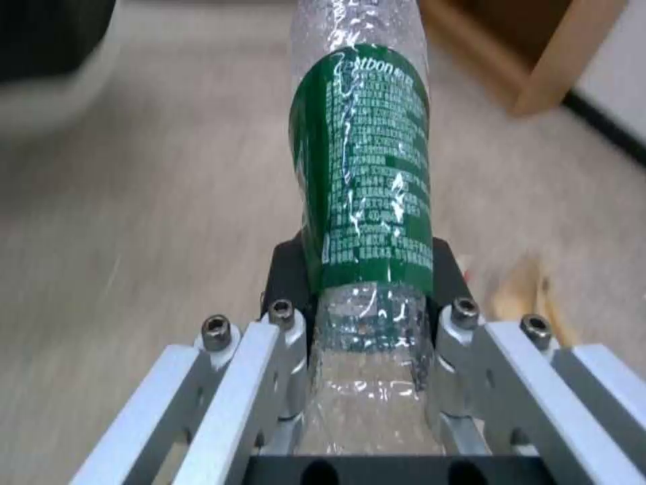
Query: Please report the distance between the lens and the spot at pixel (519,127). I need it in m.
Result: Maybe 0.691 m.
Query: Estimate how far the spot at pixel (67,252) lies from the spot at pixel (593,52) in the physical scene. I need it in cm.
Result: About 119.4 cm, straight-line.
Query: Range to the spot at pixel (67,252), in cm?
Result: Looks like 29.1 cm.
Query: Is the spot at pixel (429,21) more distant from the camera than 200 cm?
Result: No
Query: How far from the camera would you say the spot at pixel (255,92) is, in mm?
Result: Somewhere near 491 mm.
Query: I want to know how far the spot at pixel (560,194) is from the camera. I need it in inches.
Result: I'd estimate 23.4 in.
